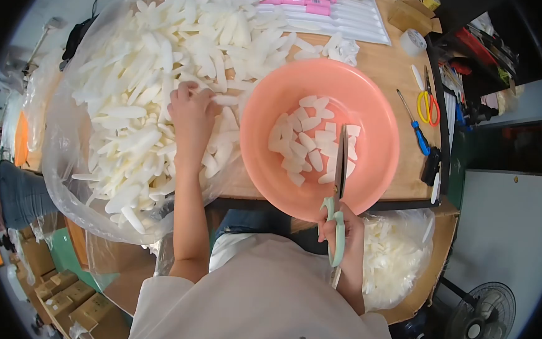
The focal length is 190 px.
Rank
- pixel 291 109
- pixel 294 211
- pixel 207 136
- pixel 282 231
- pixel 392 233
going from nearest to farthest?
pixel 207 136, pixel 294 211, pixel 291 109, pixel 282 231, pixel 392 233

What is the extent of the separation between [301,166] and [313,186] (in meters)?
0.053

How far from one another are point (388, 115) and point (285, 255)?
0.358m

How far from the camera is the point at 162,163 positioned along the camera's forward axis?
334 millimetres

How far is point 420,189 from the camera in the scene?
1.351 feet

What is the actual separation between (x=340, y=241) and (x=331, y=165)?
21.8cm

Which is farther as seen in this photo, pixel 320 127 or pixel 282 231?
pixel 282 231

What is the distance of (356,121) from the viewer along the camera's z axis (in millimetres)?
398

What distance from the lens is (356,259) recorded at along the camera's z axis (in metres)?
0.238

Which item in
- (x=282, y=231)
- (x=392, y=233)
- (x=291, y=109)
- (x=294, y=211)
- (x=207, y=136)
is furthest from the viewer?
(x=392, y=233)

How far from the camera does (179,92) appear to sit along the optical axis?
0.280 metres

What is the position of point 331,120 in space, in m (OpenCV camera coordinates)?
(0.135, -0.111, 0.408)

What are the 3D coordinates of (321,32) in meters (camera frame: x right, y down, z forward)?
(0.127, -0.351, 0.386)

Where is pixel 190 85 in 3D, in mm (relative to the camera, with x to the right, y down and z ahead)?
(-148, -154, 307)

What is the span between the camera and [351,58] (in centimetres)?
38.5

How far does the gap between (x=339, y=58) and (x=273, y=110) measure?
0.218 metres

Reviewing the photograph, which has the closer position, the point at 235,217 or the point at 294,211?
the point at 294,211

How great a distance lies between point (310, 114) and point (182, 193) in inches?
12.16

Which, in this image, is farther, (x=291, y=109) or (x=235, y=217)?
(x=235, y=217)

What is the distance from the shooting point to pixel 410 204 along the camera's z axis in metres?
0.415

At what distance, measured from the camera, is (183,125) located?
277mm

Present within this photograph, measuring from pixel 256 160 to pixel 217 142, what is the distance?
94mm

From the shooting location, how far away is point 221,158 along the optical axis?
37.1cm
